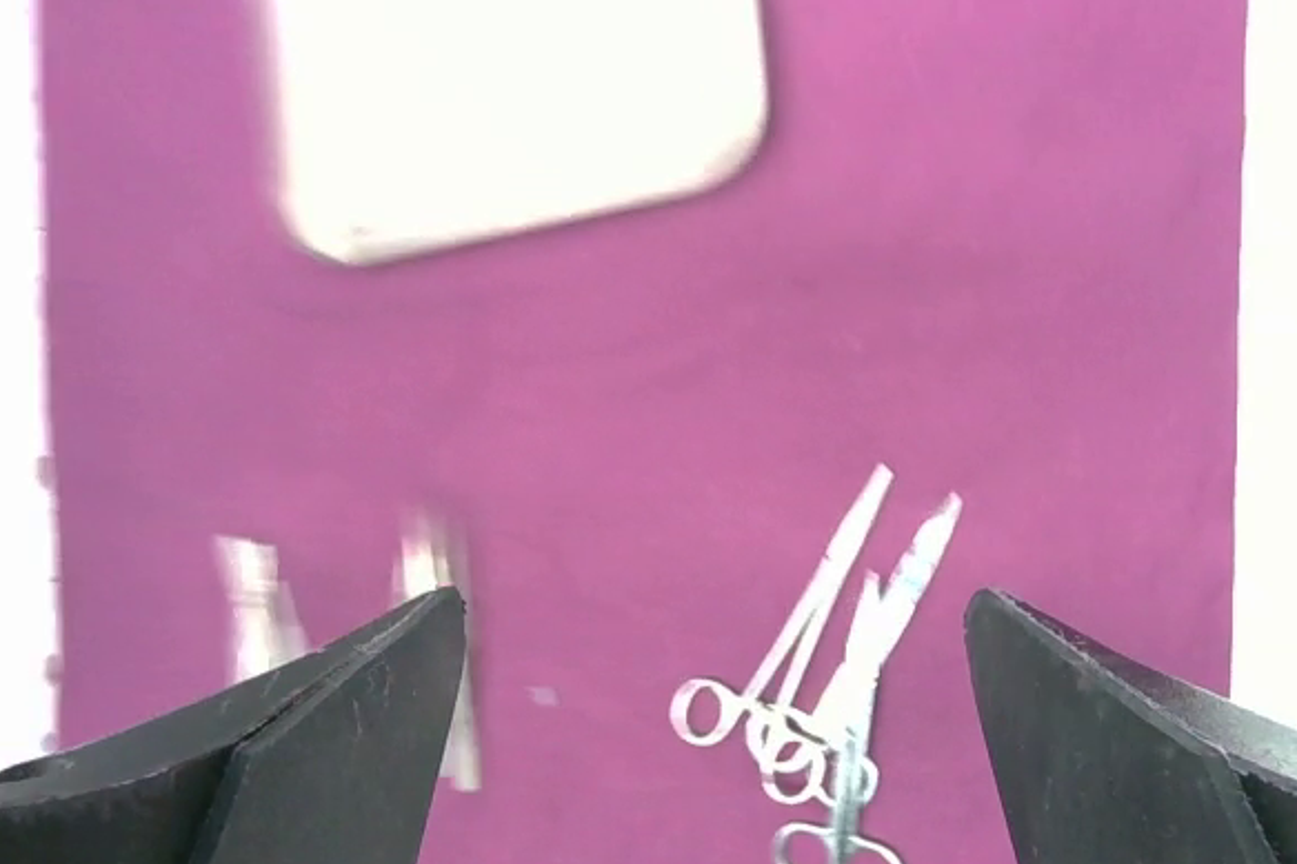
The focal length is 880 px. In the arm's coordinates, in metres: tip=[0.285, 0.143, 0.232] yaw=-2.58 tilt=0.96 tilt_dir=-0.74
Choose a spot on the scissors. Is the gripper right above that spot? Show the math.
Scissors: pixel (845, 842)
Going straight down, the gripper lands at: (906, 567)
Error right in the picture ≈ -0.026 m
Error up in the picture ≈ -0.115 m
Picture right, in the arm's axes = (cos(yaw), sin(yaw)) = (cos(-2.58), sin(-2.58)) = (-0.846, -0.533)
Picture up, in the arm's axes = (-sin(yaw), cos(yaw)) = (0.533, -0.846)
Move = error right * picture right + error up * picture up = -0.026 * (-0.846, -0.533) + (-0.115) * (0.533, -0.846) = (-0.039, 0.111) m
Target = tip + move = (0.285, 0.143) + (-0.039, 0.111) = (0.246, 0.254) m
Length of the move = sqrt((-0.039)^2 + 0.111^2) = 0.118 m
Lined up (within 0.02 m)? 0.118 >= 0.02, so no
